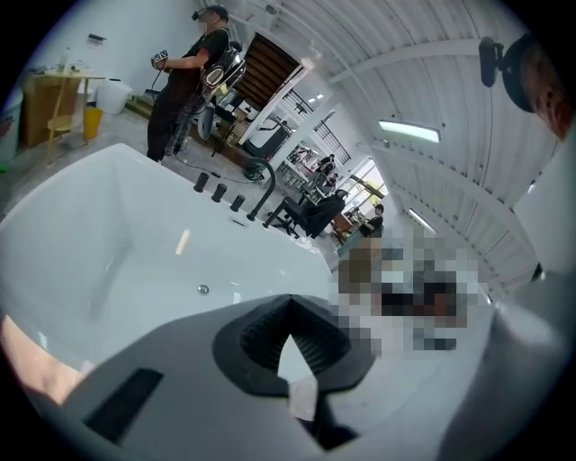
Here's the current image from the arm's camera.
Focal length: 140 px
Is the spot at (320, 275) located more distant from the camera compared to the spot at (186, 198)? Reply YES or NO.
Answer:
YES
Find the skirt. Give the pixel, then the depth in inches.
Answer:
I'd need a view that shows the skirt, and this one doesn't.
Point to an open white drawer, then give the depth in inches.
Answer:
The camera can't see the open white drawer from here.
